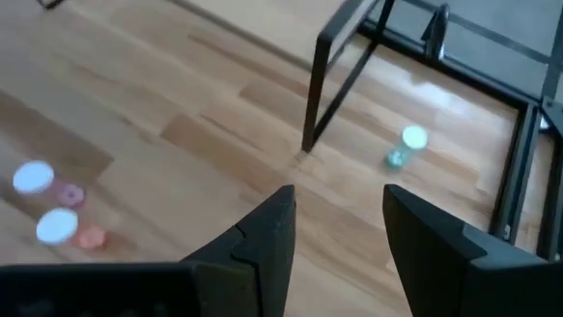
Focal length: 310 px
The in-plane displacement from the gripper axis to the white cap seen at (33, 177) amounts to 9.8 in to the left and 2.5 in down.
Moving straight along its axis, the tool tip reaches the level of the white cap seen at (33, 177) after 5.4 in.
